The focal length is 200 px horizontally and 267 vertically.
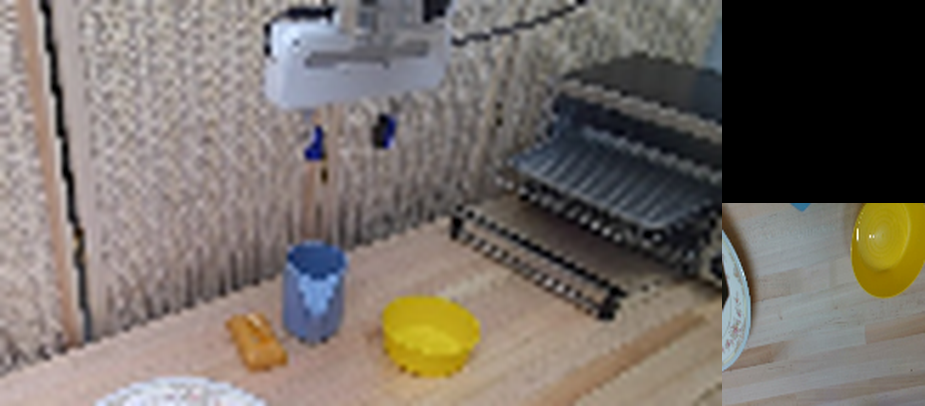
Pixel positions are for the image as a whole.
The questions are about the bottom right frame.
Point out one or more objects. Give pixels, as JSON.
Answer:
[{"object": "cup", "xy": [800, 206]}]

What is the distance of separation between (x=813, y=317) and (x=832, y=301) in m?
0.044

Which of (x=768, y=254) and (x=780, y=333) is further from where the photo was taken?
(x=780, y=333)

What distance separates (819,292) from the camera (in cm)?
35.3

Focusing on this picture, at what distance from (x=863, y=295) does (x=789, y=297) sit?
13.5 centimetres

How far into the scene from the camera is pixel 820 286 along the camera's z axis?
34.9 cm

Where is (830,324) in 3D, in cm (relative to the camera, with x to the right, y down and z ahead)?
(1.3, 2.9, 37.7)

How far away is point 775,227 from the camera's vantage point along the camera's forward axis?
0.311 metres

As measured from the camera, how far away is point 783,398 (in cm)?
44.7

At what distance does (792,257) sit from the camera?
32.9cm

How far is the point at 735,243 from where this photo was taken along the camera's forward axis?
0.319 m

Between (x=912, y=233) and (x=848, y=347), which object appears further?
(x=848, y=347)

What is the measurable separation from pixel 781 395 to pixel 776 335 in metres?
0.123

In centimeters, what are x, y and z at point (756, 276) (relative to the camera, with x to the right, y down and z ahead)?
(-11.7, -3.5, 34.0)

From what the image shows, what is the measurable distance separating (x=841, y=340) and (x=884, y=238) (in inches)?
6.46

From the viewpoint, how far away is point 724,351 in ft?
1.234

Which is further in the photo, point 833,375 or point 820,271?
point 833,375

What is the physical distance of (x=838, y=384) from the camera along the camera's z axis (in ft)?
1.421
